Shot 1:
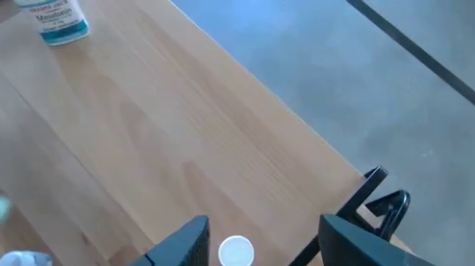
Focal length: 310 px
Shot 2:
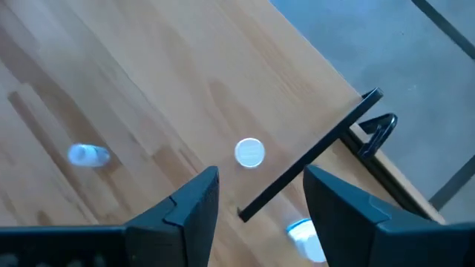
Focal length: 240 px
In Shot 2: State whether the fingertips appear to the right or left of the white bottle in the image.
Right.
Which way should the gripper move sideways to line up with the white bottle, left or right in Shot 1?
Left.
